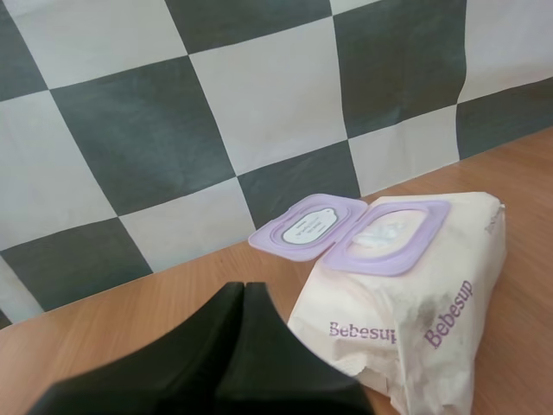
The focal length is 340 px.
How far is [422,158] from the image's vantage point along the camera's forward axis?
1.567 ft

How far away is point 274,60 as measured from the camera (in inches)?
14.54

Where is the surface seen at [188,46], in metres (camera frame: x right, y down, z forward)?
(-0.100, -0.171, 0.355)

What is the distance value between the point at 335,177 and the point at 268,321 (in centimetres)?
38.8

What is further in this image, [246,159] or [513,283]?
[246,159]

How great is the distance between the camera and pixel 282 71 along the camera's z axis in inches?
14.85

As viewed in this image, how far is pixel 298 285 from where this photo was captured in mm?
353

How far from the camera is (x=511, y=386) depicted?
21.4 centimetres

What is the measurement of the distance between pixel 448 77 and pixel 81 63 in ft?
1.403

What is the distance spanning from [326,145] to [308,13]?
0.525 ft

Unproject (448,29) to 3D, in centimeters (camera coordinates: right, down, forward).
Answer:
(19.2, -20.5, 38.4)

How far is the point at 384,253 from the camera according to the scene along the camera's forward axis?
8.91 inches

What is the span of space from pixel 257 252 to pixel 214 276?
0.061 metres

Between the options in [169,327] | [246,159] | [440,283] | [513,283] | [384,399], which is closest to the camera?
[440,283]

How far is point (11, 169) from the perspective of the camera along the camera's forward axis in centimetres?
37.9

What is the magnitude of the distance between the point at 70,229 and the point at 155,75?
222 millimetres

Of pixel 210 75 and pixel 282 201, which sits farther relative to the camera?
pixel 282 201

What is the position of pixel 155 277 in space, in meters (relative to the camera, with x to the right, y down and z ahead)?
(-0.168, 0.094, 0.444)

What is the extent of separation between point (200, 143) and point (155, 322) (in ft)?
0.700

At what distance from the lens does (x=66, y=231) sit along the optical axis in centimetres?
42.2

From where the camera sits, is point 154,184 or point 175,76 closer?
point 175,76

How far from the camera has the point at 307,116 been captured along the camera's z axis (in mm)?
420

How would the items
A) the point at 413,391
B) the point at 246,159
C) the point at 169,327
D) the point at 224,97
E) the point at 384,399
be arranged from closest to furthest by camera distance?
the point at 413,391, the point at 384,399, the point at 169,327, the point at 224,97, the point at 246,159
